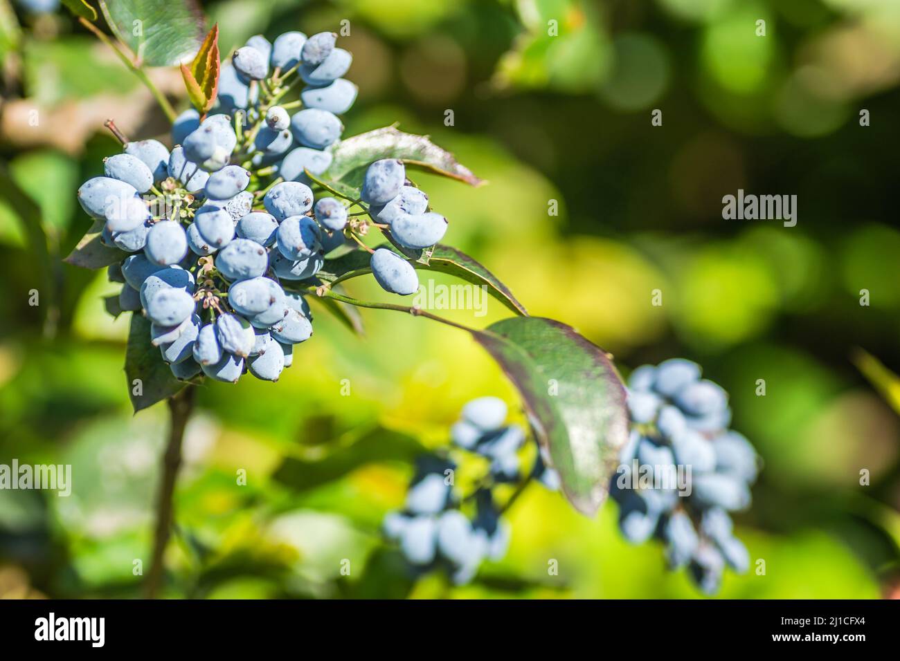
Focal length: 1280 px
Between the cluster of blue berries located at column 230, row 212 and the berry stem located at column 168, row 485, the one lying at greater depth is the berry stem.
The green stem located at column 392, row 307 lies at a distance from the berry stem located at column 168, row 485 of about 8 cm.
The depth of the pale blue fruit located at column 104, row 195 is 22 cm.
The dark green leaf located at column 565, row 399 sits 22 cm from the camera.
